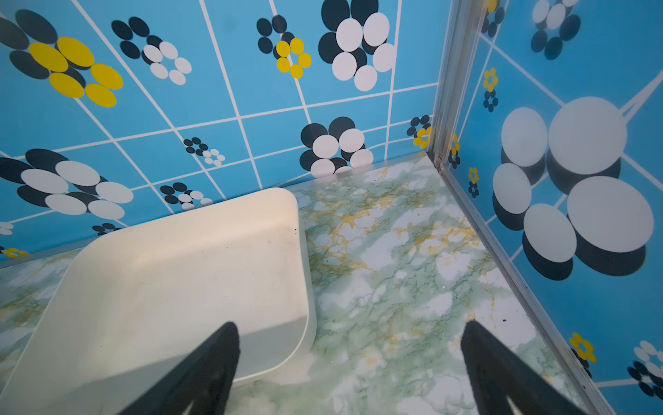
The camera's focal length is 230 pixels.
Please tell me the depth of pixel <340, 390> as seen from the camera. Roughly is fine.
29 centimetres.
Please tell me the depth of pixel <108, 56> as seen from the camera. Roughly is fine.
32 centimetres.
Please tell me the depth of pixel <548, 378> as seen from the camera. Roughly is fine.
28 centimetres.
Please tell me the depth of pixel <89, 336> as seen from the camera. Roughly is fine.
35 centimetres.
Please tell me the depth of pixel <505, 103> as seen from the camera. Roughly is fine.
34 centimetres.
